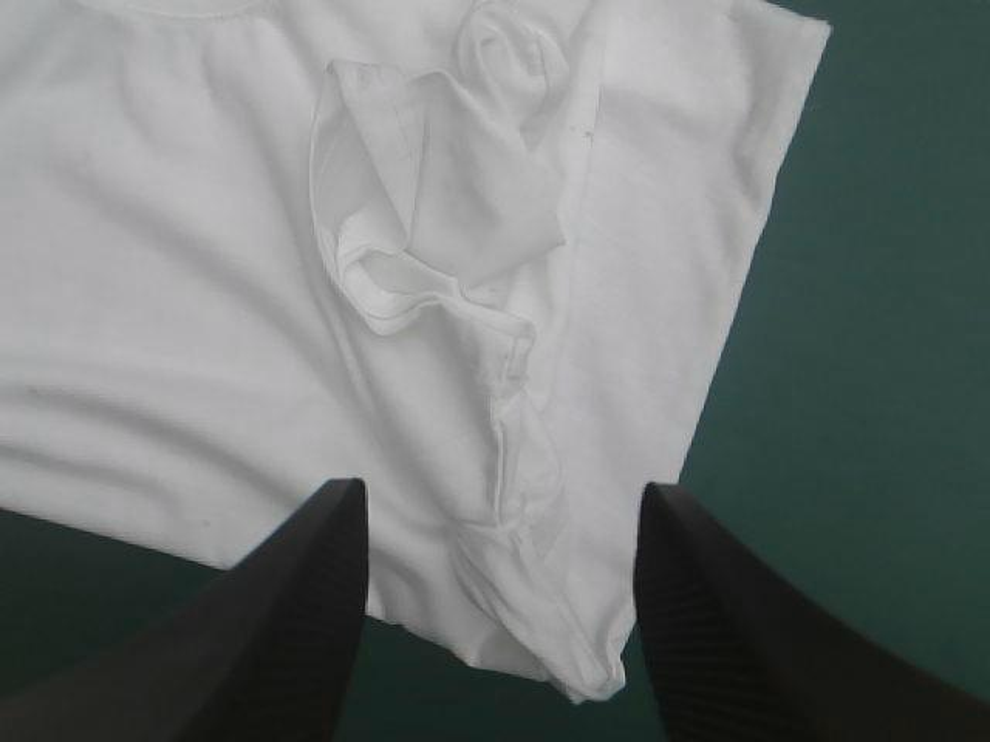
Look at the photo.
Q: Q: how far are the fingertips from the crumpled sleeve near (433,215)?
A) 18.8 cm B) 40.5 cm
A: A
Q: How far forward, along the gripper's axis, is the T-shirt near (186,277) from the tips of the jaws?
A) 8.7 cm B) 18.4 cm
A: B
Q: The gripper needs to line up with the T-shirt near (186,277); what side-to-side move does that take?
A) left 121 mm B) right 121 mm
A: A
